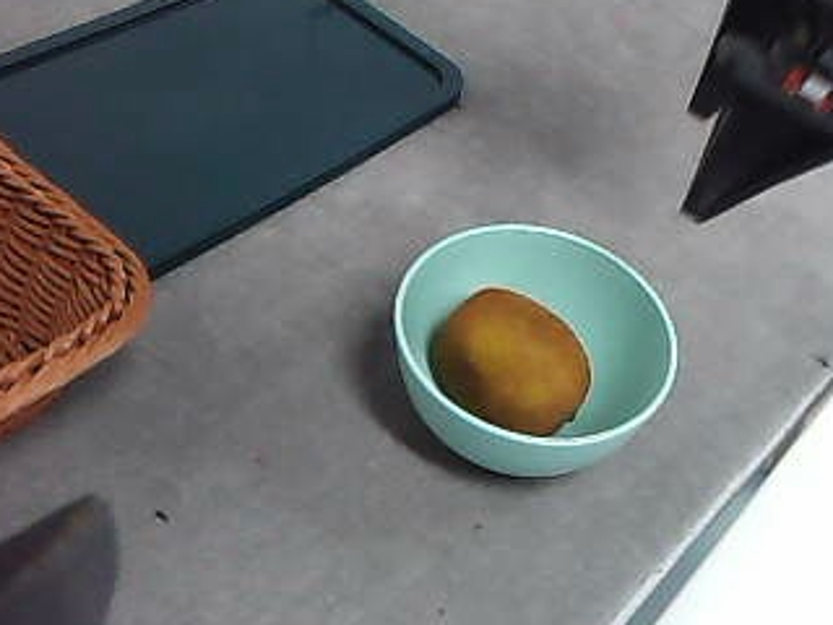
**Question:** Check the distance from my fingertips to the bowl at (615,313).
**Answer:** Something like 412 mm.

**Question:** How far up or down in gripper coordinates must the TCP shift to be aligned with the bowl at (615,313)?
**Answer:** It's 148 mm down.

